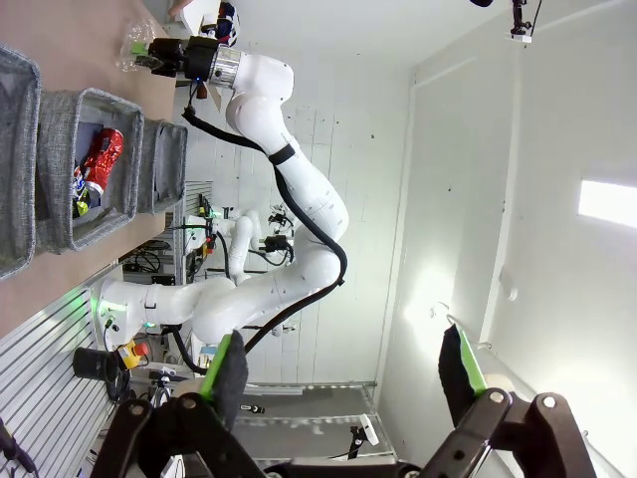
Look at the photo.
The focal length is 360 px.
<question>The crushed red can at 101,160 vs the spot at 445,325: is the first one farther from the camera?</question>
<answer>no</answer>
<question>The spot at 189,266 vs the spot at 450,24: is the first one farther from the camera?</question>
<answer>no</answer>
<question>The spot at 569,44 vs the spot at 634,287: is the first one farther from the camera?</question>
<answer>yes</answer>
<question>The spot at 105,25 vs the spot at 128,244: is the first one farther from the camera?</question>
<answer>no</answer>
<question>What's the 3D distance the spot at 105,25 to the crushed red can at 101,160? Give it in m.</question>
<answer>Around 0.26 metres, point to point.</answer>
